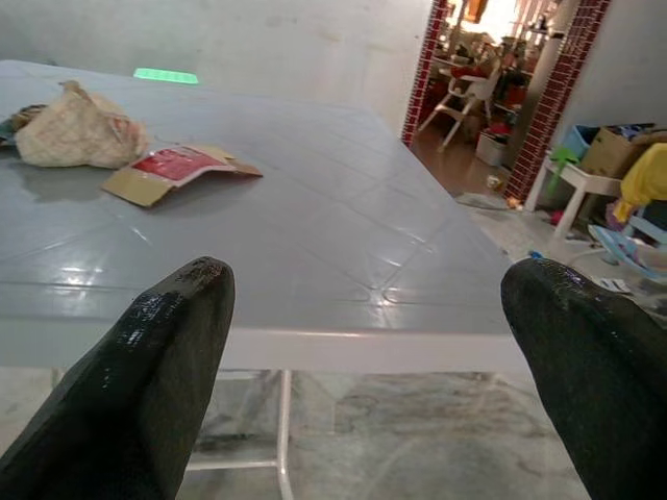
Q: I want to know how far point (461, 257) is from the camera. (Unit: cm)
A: Maybe 41.6 cm.
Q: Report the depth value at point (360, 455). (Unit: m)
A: Approximately 1.034 m.
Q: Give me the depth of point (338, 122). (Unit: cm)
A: Around 85.8 cm.
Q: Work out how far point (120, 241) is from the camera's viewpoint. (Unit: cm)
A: Roughly 34.3 cm.
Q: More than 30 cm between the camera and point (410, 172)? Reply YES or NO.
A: YES
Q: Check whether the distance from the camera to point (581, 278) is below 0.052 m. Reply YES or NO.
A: NO
